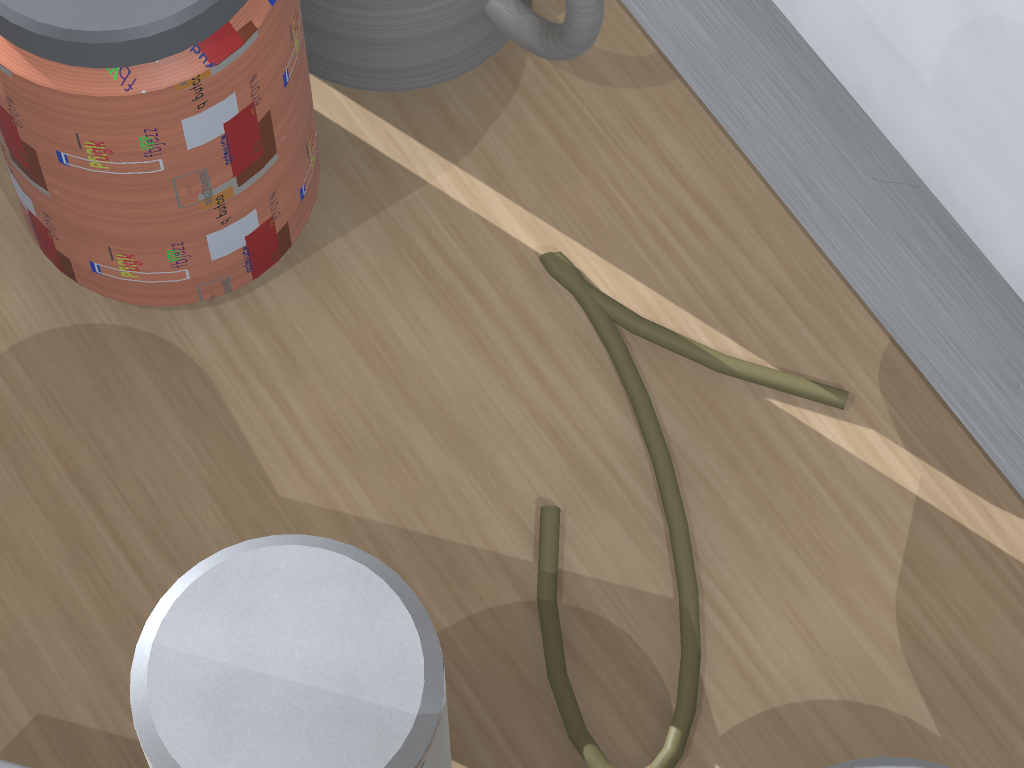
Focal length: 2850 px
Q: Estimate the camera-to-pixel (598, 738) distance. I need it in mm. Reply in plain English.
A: It's about 715 mm away.
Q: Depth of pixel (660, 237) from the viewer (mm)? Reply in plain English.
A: Roughly 774 mm from the viewpoint.
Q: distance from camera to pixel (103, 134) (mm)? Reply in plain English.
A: Its depth is about 675 mm.
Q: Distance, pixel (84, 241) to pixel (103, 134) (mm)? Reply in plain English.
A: Approximately 63 mm.
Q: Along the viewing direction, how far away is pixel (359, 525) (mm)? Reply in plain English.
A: I'd estimate 740 mm.
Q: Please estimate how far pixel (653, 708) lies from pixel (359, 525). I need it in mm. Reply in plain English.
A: Looks like 90 mm.
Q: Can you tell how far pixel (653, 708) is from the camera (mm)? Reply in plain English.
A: Roughly 719 mm from the viewpoint.
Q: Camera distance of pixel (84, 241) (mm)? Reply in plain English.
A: Close to 732 mm.
